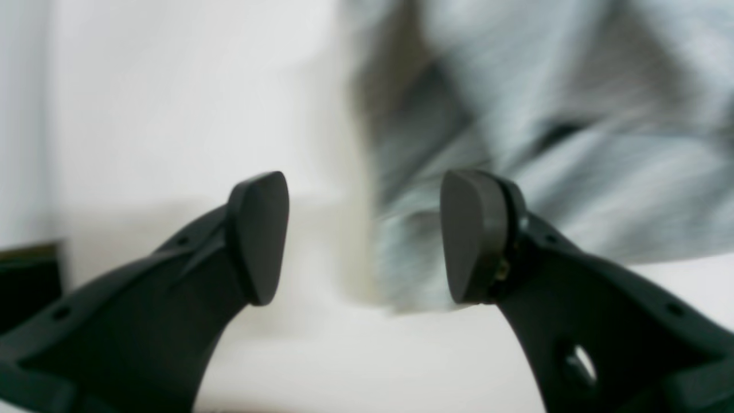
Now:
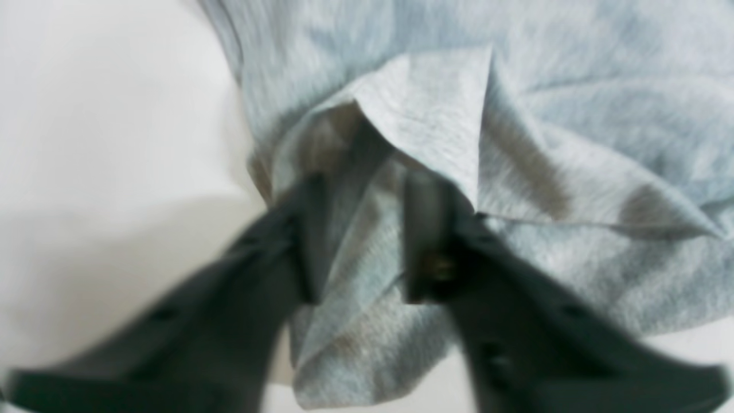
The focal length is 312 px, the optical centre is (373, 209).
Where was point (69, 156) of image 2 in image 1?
[180, 92]
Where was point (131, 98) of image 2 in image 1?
[235, 37]
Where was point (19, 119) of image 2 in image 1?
[137, 61]
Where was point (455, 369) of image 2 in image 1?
hidden
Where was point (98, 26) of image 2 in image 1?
out of view
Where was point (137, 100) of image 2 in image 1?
[241, 38]
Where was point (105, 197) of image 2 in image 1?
[210, 128]
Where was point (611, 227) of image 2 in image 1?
[715, 138]
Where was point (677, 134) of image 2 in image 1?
out of view
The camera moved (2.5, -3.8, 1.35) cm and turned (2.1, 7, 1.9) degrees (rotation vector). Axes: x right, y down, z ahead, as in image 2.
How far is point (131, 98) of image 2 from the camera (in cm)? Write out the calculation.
Match in image 1: (235, 37)
Lens distortion: small
Without the rotation = (235, 37) rotated by (-2.1, -7, -1.9) degrees = (184, 46)
Shift in x = 184 − 131 = 53 px
Pixels from centre = 184 − 373 = -189 px
Depth = (focal length × move right − pixels from centre × move ahead) / shift = (312 × 2.5 − (-189) × 1.35) / 53 = (780 − (-255.15)) / 53 = 1035.15 / 53 = 19.5 cm
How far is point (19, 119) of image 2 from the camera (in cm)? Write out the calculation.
Match in image 1: (137, 61)
Lens distortion: too large to triangulate
Depth ≈ 20.2 cm
